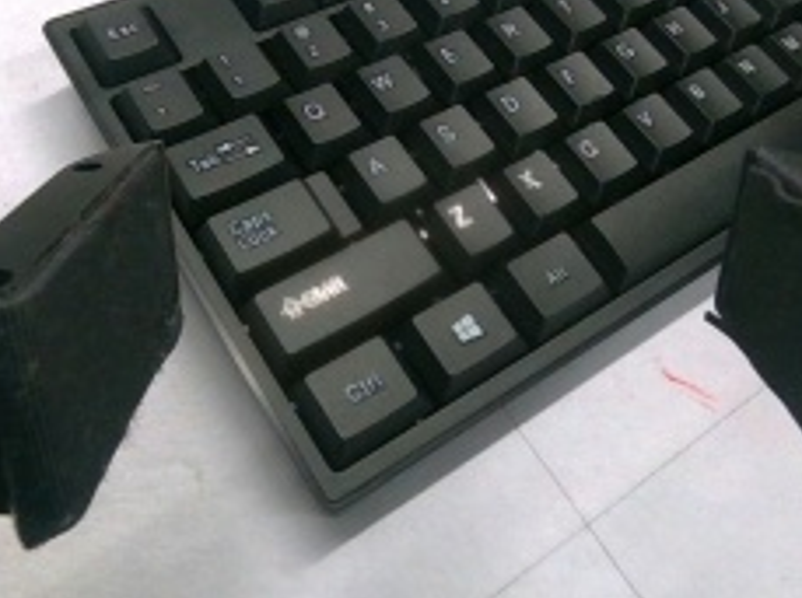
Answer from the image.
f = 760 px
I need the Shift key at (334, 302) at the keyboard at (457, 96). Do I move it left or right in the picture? right
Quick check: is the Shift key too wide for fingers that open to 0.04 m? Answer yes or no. no
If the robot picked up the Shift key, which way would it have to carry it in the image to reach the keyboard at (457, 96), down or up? up
